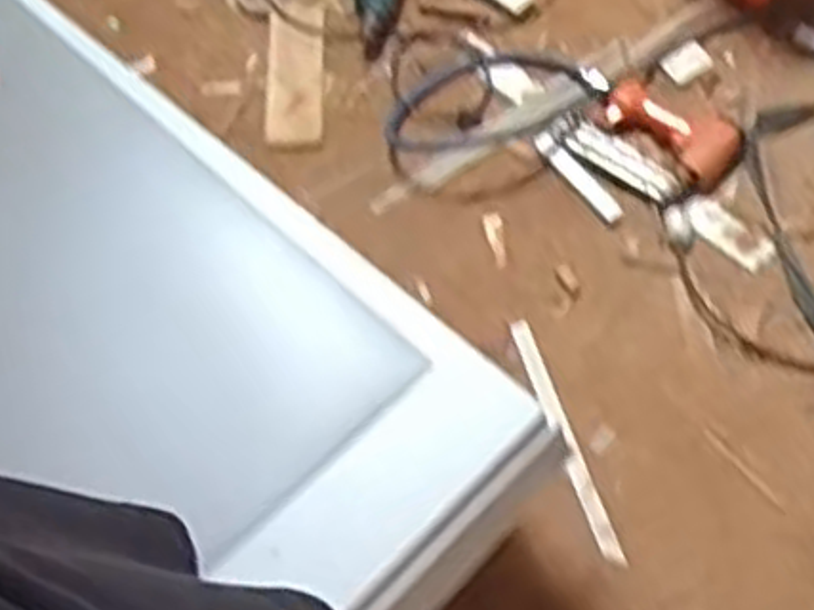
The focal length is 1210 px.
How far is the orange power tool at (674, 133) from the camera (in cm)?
170.2
